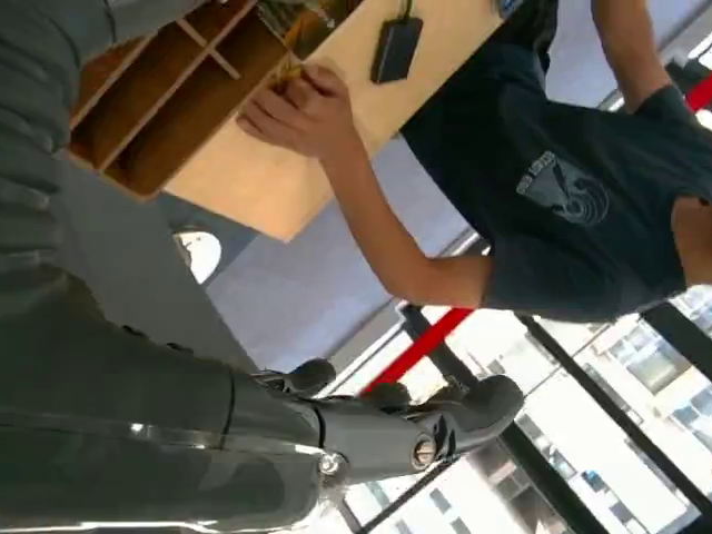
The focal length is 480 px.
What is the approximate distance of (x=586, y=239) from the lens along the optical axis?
0.603 m

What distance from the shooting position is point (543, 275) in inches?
23.95

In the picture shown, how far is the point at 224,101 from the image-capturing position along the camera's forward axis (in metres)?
0.285

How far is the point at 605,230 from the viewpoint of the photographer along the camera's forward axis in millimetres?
599

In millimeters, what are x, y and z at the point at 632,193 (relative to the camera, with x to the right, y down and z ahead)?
(349, -93, 599)

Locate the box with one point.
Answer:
[169, 117]

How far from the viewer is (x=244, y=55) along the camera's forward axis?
283 mm

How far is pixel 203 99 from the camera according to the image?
0.289 m

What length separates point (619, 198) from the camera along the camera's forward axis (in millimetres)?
603

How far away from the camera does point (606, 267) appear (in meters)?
0.595
